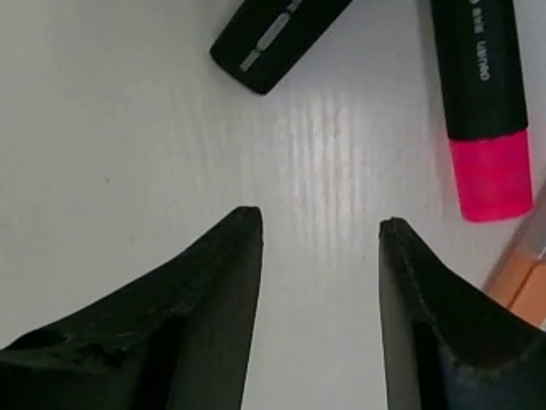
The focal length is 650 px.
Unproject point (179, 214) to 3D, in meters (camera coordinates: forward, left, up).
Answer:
(0.247, 0.034, -0.003)

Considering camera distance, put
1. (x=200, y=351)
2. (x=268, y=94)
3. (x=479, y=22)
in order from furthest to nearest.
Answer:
1. (x=268, y=94)
2. (x=479, y=22)
3. (x=200, y=351)

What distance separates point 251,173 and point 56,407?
0.619 ft

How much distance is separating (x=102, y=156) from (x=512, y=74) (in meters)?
0.15

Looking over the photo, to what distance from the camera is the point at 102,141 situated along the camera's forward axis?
236mm

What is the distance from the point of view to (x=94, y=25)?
0.712 feet

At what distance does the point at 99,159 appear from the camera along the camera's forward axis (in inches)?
9.43

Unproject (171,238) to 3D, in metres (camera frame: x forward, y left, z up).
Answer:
(0.252, 0.038, -0.012)

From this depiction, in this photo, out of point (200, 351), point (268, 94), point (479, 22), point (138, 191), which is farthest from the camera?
point (138, 191)

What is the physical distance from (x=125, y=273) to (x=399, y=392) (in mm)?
175

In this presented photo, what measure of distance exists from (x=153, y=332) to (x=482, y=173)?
0.16 metres

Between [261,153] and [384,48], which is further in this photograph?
[261,153]

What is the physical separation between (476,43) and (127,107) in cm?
12.1

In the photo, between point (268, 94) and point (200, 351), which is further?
point (268, 94)

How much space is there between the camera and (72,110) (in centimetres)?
23.2

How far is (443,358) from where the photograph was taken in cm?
7.0

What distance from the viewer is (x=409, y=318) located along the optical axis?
3.48 inches

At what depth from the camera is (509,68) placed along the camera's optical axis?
0.646ft

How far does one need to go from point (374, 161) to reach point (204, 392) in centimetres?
14.9

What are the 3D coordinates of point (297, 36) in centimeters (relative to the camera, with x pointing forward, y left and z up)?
(20.0, -0.8, 5.3)

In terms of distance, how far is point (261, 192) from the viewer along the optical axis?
0.24m

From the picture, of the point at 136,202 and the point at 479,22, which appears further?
the point at 136,202

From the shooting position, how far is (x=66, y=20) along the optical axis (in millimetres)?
217
